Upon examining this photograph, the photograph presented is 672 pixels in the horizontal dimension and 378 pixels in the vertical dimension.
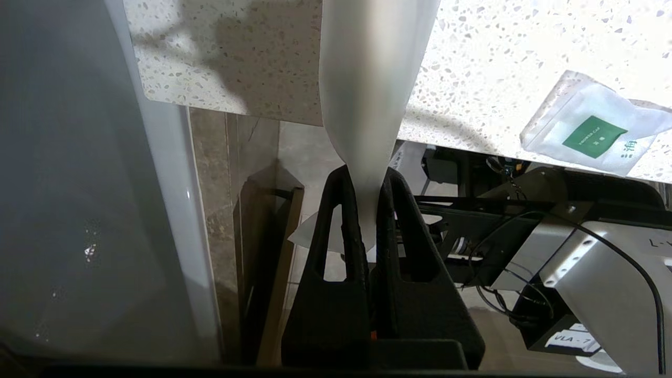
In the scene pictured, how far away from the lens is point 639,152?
25.9 cm

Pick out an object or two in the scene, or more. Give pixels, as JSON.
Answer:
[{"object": "long clear-wrapped stick", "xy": [367, 79]}]

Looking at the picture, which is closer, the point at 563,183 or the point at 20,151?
the point at 563,183

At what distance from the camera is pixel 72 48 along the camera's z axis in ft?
2.607

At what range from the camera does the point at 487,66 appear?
0.236m

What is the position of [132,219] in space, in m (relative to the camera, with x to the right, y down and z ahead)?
(-0.676, 0.075, 1.132)

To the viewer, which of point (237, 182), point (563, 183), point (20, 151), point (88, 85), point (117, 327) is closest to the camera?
point (563, 183)

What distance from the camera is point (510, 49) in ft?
0.747

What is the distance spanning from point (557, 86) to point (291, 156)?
105.7cm

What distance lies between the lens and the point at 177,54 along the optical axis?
9.45 inches

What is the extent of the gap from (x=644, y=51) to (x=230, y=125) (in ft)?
1.740

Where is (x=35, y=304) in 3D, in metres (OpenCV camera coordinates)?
(-0.916, 0.327, 1.041)

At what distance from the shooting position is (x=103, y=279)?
44.61 inches

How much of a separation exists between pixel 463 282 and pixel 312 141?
0.805 m

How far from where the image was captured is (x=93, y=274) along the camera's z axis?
1128mm

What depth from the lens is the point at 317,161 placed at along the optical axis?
49.46 inches

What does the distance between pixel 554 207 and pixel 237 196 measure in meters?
0.553

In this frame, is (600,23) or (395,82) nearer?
(395,82)
